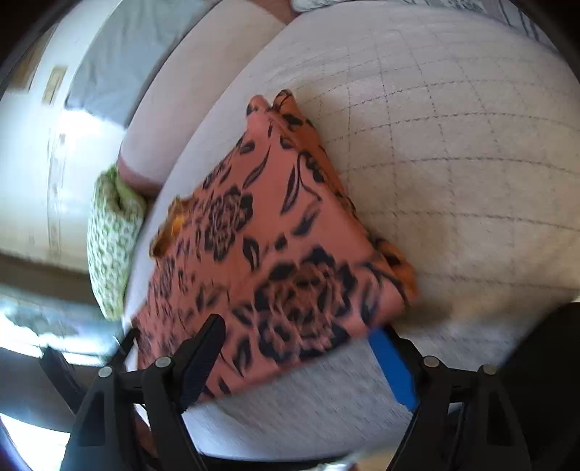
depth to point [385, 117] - 149 mm
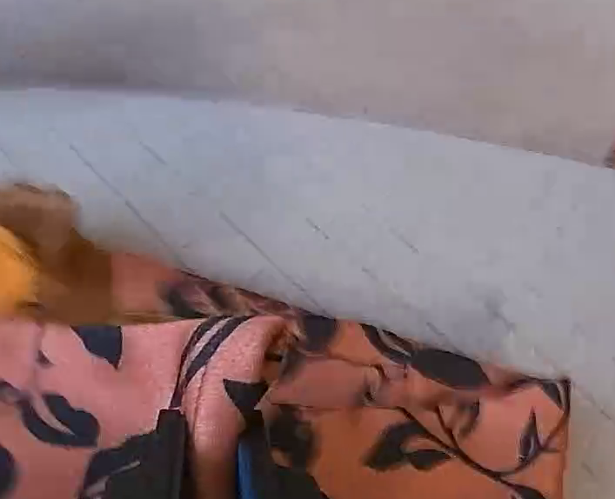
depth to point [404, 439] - 170 mm
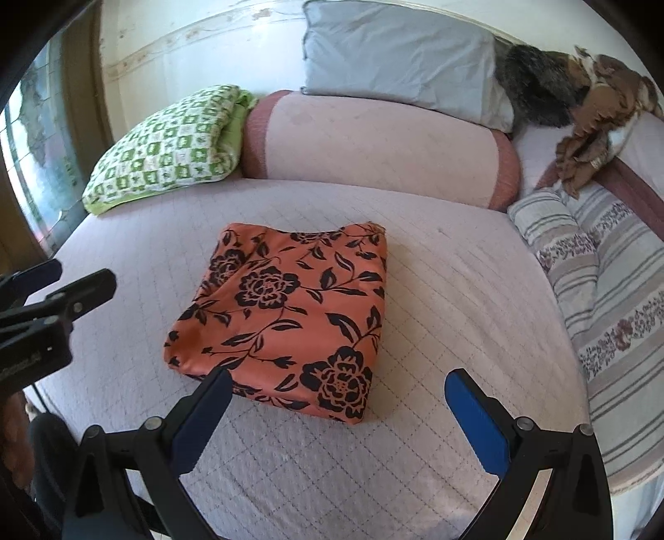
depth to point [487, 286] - 404 mm
